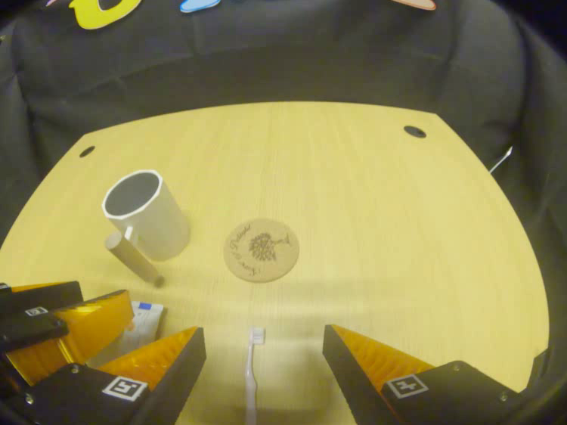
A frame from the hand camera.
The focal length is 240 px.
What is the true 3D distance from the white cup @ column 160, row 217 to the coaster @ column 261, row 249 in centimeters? 12.8cm
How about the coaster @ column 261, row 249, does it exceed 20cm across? no
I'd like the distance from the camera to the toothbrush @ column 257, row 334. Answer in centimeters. The camera is 23.4cm from the toothbrush @ column 257, row 334.
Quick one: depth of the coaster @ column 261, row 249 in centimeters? Roughly 29.9cm.
